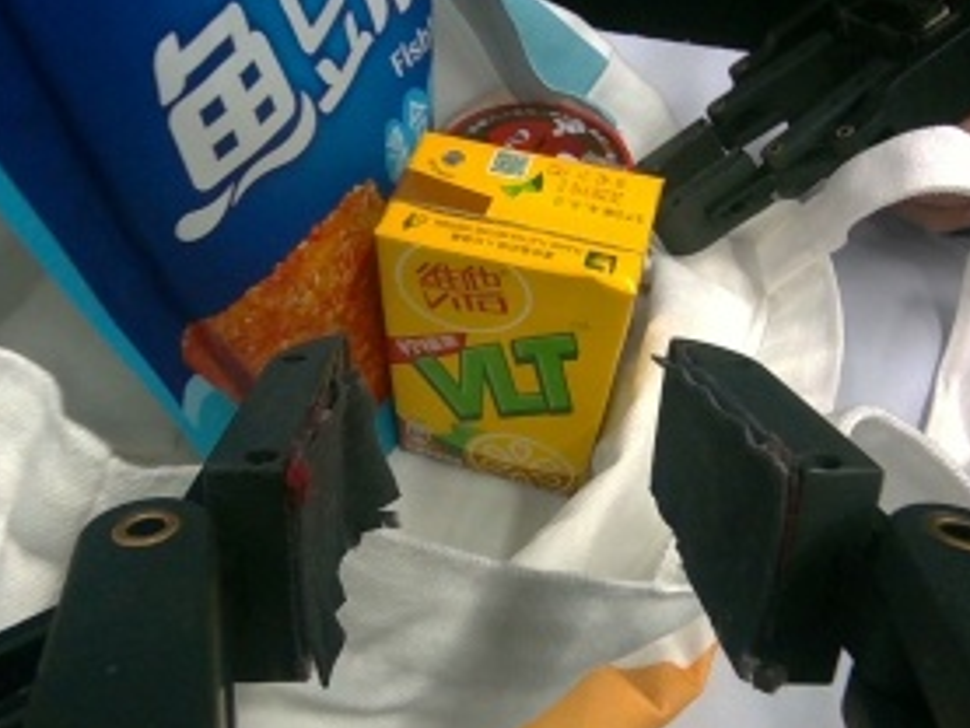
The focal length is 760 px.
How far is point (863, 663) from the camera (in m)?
0.073
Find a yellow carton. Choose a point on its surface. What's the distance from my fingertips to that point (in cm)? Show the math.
Where the fingertips would meet: pixel (505, 388), depth ≈ 11.2 cm
Yellow carton: pixel (513, 232), depth ≈ 18.0 cm
Ahead = object depth - fingertip depth = 18.0 - 11.2 = 6.8 cm
Right of the fingertips ≈ 0.8 cm
Down from the fingertips ≈ -3.6 cm
Straight-line distance = √(ahead² + right² + down²) = √(6.8² + 0.8² + (-3.6)²) = 7.7 cm
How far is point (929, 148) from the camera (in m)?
0.221
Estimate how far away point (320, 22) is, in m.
0.173
